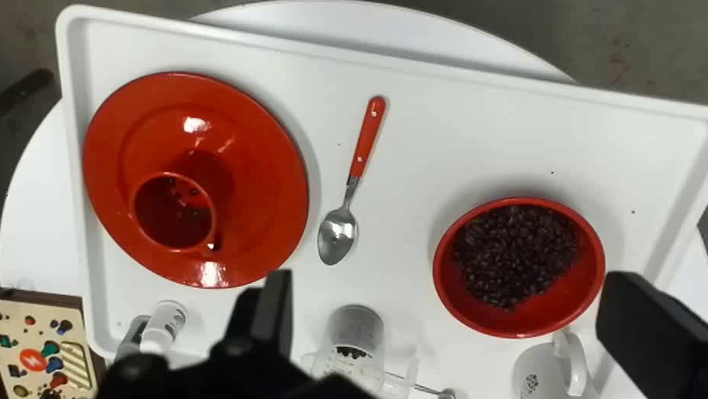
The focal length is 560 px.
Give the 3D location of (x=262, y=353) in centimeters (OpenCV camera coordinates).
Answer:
(-1.9, 3.1, 11.3)

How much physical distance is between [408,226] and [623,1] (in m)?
0.930

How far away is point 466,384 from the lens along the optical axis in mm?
712

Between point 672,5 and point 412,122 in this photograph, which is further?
point 672,5

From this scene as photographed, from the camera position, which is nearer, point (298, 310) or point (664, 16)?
point (298, 310)

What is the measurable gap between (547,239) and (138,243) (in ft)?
1.515

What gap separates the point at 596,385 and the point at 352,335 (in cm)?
30.5

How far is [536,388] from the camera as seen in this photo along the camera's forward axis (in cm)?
61.2

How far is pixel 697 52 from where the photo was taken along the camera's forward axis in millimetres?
1273

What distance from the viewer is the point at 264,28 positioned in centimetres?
55.6

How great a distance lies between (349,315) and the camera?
0.663 meters

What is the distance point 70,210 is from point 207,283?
0.630 feet

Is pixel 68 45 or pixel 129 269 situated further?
pixel 129 269

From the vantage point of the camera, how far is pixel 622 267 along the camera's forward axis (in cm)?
61.1

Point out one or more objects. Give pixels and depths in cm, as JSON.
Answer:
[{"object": "jug", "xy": [353, 335], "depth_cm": 62.5}]

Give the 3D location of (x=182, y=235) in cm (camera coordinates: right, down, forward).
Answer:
(-18.4, 3.8, 59.7)

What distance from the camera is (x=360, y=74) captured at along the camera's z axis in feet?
1.843

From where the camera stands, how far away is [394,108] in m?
0.571
